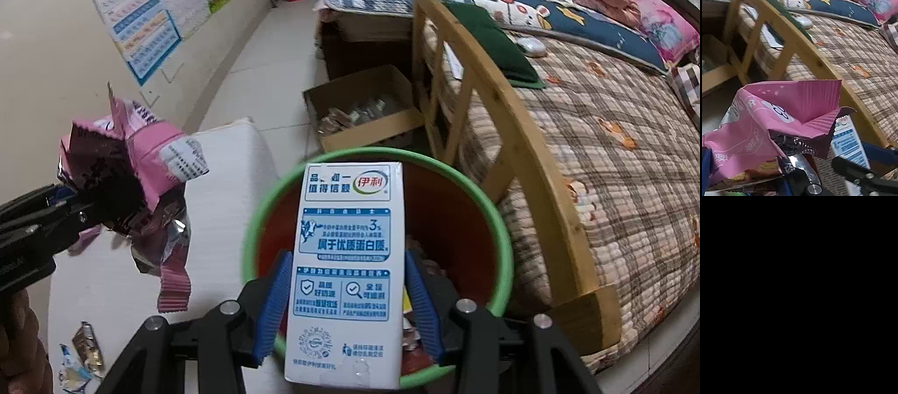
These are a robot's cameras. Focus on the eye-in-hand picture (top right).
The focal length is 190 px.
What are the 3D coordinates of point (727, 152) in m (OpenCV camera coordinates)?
(-0.039, 0.031, 0.097)

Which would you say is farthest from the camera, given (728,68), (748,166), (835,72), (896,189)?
(728,68)

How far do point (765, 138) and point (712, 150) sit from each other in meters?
0.04

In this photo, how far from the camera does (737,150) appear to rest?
0.10 m

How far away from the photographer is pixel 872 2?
1658 millimetres

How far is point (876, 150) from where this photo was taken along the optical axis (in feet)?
0.70

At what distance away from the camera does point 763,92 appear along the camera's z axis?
0.11 m

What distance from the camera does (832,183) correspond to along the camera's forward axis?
196 millimetres

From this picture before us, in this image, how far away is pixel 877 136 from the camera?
0.35m

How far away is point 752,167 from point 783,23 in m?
0.47

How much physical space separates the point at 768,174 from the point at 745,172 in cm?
1.2

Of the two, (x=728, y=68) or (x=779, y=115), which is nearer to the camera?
(x=779, y=115)

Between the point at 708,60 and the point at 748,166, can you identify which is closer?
the point at 748,166

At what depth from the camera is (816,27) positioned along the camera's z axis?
893 mm

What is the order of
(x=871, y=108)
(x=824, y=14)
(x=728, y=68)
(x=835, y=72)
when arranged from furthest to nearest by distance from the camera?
(x=824, y=14) → (x=728, y=68) → (x=871, y=108) → (x=835, y=72)

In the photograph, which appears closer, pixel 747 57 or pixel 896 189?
pixel 896 189

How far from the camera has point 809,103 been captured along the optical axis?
4.37 inches

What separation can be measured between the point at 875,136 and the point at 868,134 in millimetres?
18

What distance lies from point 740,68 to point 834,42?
17.66 inches

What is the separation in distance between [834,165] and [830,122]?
0.10 m

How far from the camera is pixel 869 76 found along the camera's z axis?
0.81m

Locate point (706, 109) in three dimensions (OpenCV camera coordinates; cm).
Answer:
(-41.7, 5.0, 78.7)

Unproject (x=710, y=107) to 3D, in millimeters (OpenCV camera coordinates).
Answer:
(-407, 41, 803)
